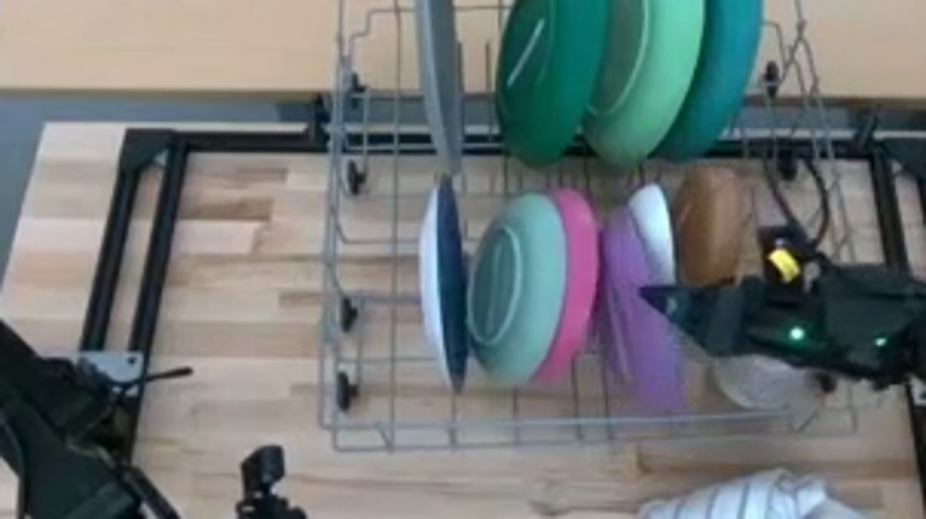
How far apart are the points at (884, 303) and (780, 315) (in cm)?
10.3
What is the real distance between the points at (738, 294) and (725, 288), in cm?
1.0
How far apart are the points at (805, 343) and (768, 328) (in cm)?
3.1
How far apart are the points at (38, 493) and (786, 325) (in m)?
0.57
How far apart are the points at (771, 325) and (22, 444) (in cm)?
56.9
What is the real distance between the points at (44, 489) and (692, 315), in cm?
50.9
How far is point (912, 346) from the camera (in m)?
0.74
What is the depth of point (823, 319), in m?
0.78
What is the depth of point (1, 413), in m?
0.68
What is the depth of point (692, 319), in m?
0.81
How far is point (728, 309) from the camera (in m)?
0.73
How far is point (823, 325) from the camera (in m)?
0.78
